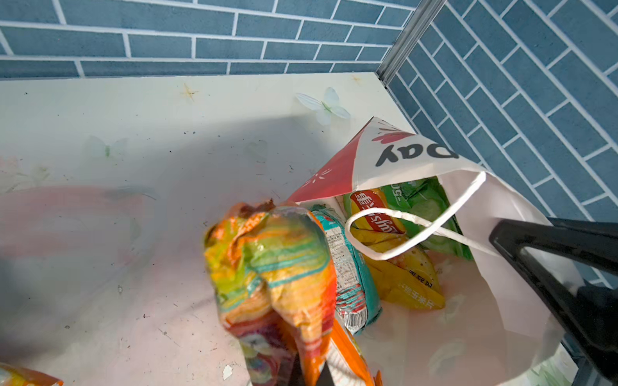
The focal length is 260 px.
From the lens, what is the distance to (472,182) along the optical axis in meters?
0.13

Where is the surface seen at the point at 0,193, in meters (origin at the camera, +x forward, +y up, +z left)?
(0.269, 0.000, 0.317)

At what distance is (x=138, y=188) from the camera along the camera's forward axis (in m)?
0.32

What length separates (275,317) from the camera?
7.7cm

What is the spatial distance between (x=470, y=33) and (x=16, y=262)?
78.1cm

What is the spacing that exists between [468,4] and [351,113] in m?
0.31

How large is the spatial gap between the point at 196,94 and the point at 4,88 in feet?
0.71

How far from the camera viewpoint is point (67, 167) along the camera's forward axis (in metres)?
0.30

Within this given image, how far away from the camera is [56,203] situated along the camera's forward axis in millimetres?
283

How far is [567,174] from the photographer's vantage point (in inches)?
18.76

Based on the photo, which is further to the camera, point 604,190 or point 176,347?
point 604,190

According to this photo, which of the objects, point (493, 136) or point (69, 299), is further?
point (493, 136)

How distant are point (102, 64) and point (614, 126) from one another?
2.570 feet

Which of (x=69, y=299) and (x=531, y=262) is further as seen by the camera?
(x=69, y=299)

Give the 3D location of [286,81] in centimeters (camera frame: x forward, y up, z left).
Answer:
(53.2, 20.2, 4.6)

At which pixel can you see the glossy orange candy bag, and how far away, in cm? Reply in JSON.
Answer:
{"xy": [280, 280], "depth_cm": 7.3}

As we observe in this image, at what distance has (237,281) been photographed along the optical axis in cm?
7.4

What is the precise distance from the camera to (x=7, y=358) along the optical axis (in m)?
0.21
